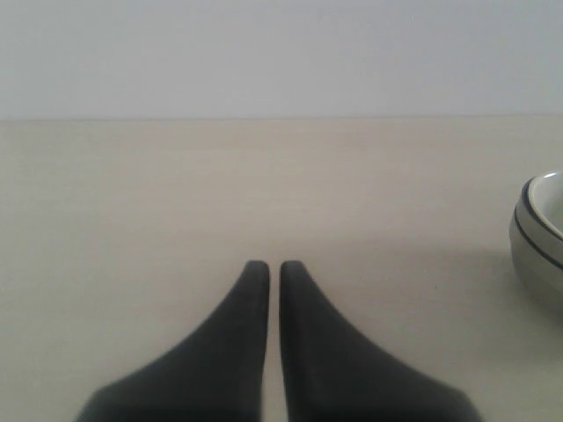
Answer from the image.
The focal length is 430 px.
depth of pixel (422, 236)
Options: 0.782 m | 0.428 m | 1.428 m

0.428 m

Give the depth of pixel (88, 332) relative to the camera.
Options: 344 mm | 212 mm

344 mm

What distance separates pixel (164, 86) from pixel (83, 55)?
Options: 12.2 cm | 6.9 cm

12.2 cm

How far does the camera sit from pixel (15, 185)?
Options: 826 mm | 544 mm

544 mm

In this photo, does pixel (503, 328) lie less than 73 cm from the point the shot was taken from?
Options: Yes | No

Yes

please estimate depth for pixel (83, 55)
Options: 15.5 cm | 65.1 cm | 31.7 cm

65.1 cm

